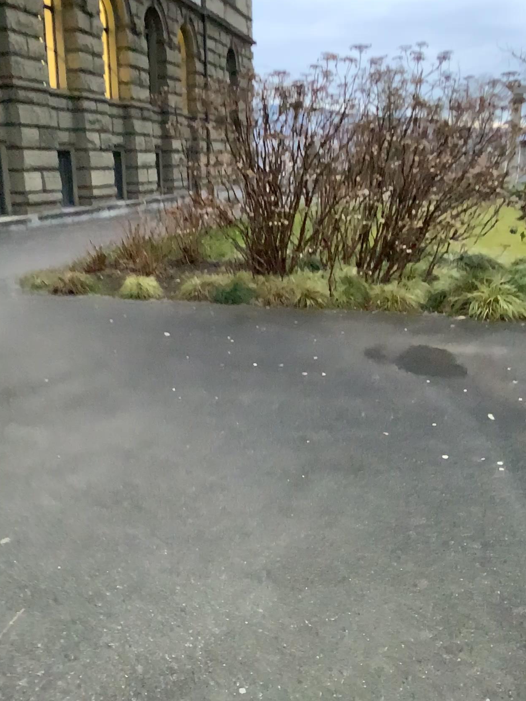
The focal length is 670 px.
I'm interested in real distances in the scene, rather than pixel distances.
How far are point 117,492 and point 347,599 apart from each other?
48.4 inches

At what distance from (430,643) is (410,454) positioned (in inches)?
59.4

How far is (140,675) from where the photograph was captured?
205 cm

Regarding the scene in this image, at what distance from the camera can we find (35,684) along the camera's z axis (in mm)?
2000

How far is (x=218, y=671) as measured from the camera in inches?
82.0

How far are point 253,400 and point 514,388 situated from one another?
182 centimetres

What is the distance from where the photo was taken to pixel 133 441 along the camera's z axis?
3711 millimetres

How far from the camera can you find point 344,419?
4.13 metres

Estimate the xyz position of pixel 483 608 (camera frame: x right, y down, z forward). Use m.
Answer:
(0.78, 0.91, 2.41)

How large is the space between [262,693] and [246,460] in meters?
1.62

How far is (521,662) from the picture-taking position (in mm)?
2169

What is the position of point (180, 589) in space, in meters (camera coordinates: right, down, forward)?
(-0.30, 0.87, 2.47)

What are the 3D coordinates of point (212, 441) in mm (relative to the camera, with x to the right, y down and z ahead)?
(-285, 515, 3773)

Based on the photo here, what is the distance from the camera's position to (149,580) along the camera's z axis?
2.51 m

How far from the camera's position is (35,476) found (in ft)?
10.7

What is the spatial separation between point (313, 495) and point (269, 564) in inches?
24.4

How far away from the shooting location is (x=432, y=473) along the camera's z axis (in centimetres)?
345
